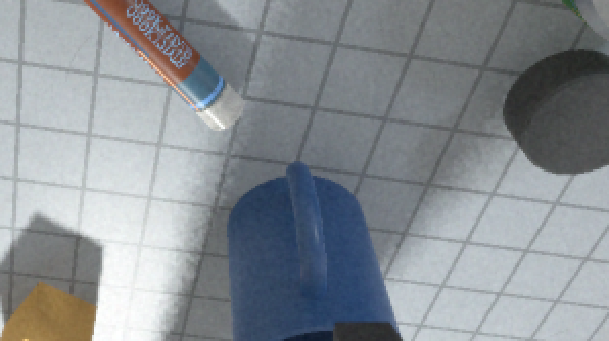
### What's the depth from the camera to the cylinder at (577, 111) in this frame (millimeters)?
299mm

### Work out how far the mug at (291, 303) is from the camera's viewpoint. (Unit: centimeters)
27.2cm

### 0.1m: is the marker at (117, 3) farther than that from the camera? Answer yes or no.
Yes

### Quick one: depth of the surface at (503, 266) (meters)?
0.388m

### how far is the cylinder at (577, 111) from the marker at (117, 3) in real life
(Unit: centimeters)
19.4cm

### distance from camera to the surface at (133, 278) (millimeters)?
364mm

